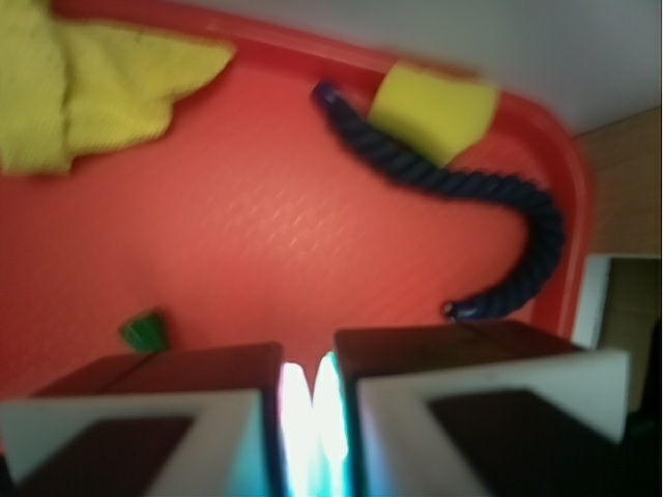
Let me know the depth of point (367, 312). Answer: 179 mm
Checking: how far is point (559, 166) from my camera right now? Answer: 186 mm
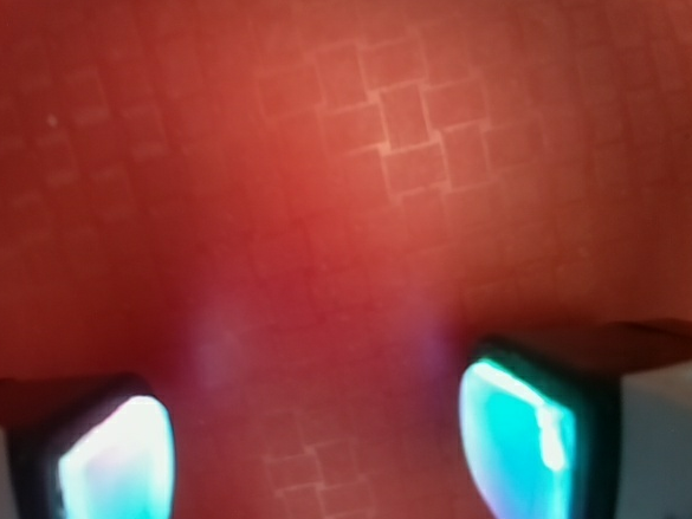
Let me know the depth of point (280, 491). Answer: 83 mm
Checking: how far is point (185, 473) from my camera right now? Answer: 81 mm
